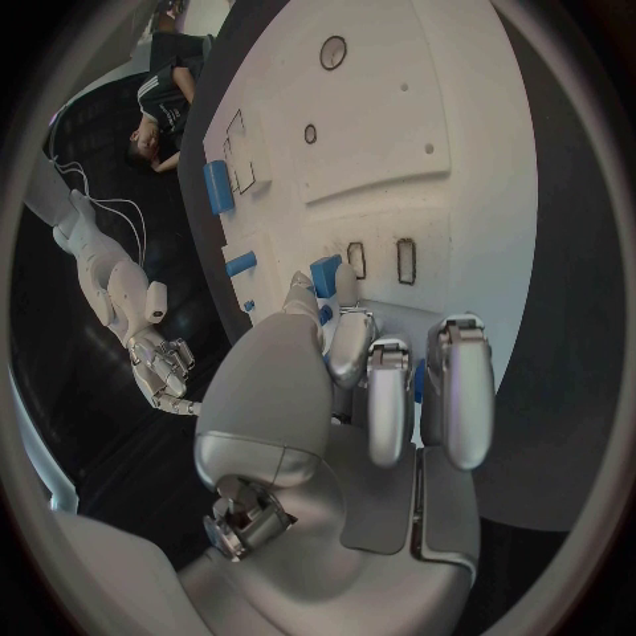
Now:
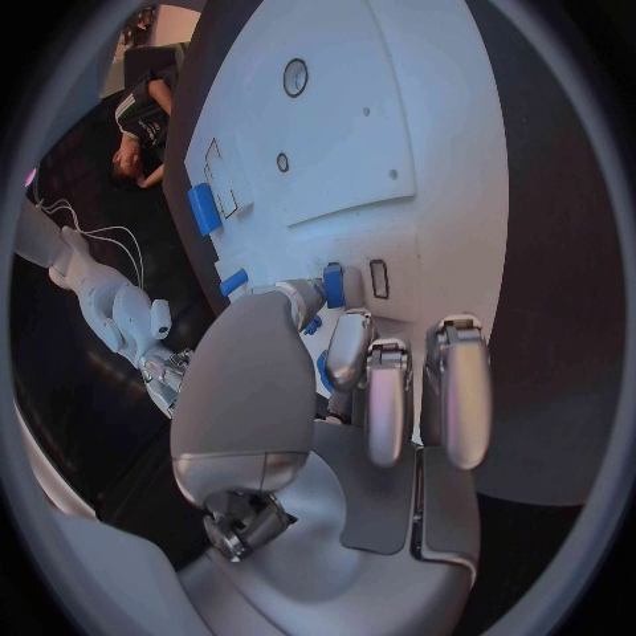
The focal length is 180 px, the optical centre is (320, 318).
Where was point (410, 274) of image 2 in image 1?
[440, 257]
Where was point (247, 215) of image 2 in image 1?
[263, 194]
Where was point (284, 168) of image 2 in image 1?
[311, 140]
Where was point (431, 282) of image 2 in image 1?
[461, 269]
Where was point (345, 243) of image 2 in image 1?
[371, 219]
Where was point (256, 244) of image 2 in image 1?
[269, 225]
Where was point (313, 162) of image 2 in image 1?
[343, 133]
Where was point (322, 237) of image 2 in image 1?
[345, 215]
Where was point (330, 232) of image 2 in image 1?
[354, 210]
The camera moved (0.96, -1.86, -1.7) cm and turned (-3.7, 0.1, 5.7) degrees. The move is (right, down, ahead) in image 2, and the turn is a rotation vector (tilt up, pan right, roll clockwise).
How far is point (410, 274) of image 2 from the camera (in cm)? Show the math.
In image 1: (440, 257)
Lens distortion: too large to triangulate
Estimated depth ≈ 10.2 cm
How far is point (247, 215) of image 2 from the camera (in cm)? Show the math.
In image 1: (263, 194)
Lens distortion: too large to triangulate
Estimated depth ≈ 18.1 cm
